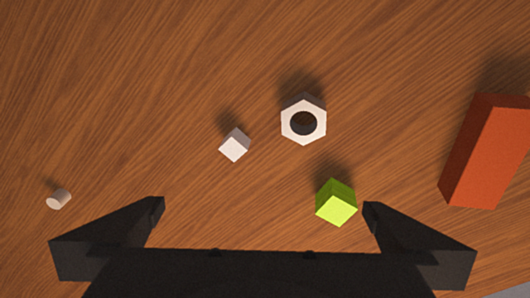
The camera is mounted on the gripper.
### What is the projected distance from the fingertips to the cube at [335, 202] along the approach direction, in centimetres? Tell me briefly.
The cube at [335, 202]: 11.5 centimetres.

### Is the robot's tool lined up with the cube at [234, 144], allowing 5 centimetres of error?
yes

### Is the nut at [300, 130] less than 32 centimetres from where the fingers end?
yes

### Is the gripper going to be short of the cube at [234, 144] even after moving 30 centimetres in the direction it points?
no

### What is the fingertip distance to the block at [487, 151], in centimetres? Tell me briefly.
Around 20.0 centimetres, I'd say.

